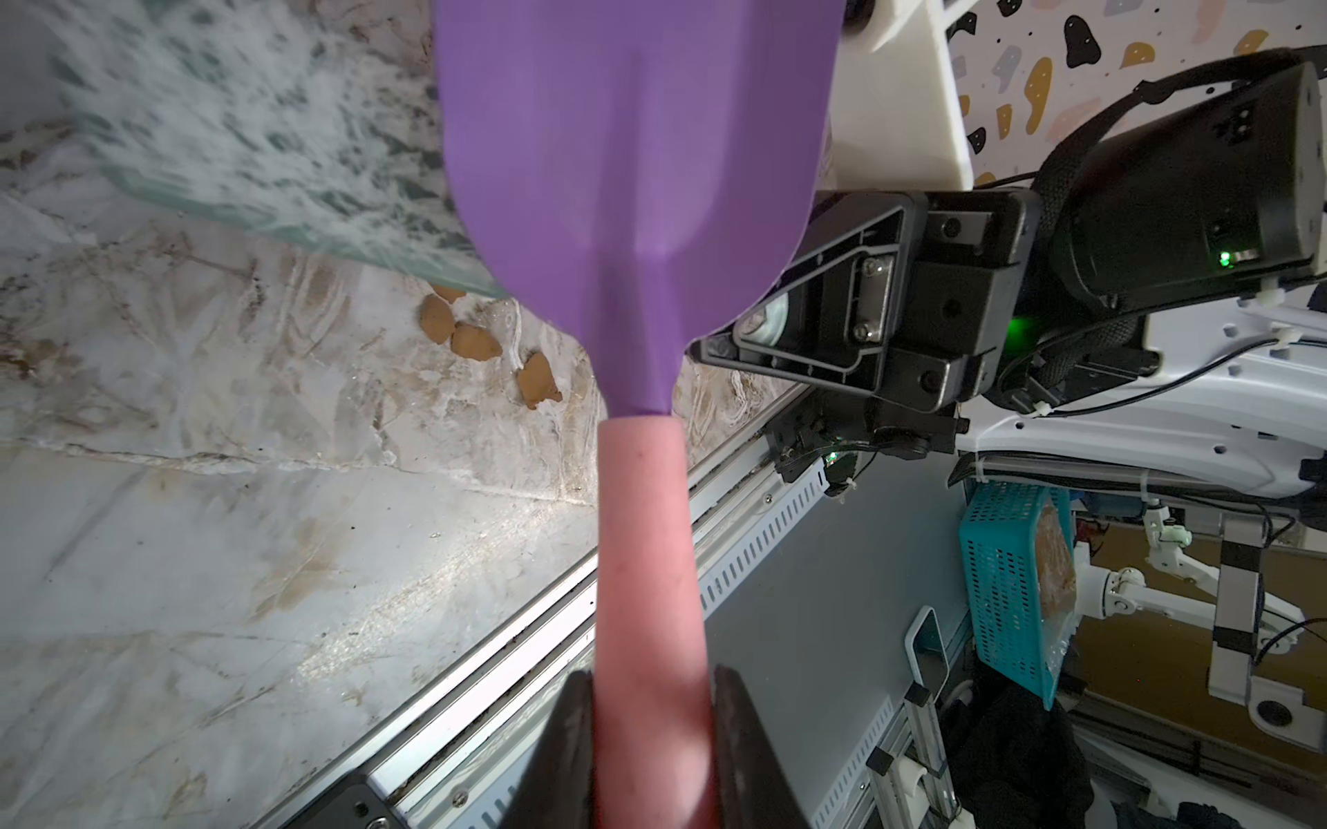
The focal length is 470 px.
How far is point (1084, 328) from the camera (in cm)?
20.6
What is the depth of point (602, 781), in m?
0.073
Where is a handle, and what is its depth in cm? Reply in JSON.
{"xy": [652, 666], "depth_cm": 7.6}
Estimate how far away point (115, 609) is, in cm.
22.5
